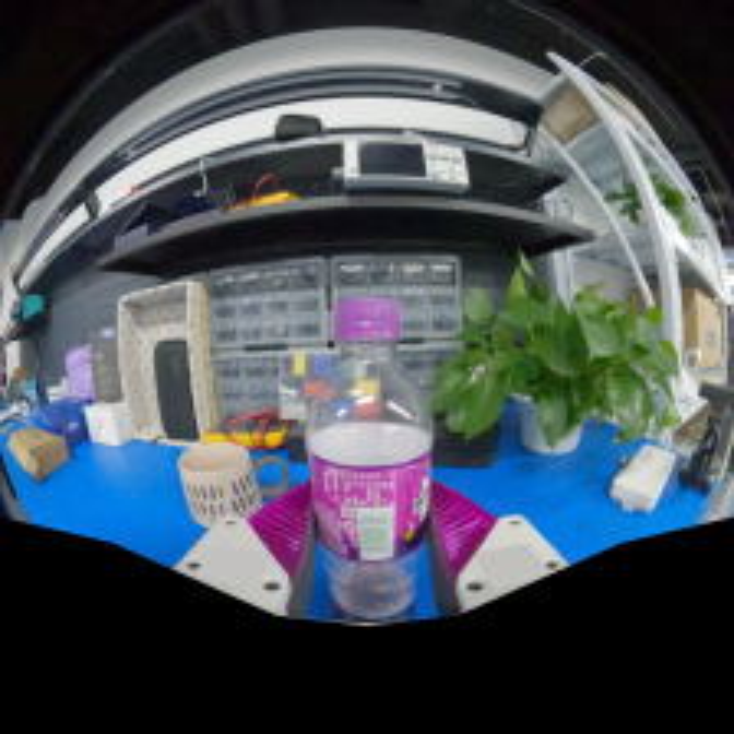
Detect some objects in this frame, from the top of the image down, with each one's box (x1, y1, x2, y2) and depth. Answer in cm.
beige pegboard box: [118, 282, 220, 442], 54.6 cm
black rectangular speaker: [154, 341, 200, 439], 48.9 cm
black rectangular speaker: [285, 419, 501, 469], 42.6 cm
beige mug: [177, 442, 288, 528], 25.5 cm

